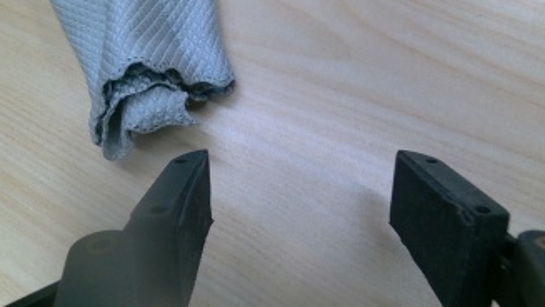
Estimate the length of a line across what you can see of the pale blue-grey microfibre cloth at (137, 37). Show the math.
Actual span ~ 5.6 cm
Opposite edges: (79, 56), (214, 14)
Span in the image = sqrt((214 - 79)**2 + (56 - 14)**2) = 141 px
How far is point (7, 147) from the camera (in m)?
0.143
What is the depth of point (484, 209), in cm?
6.8
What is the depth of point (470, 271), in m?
0.068
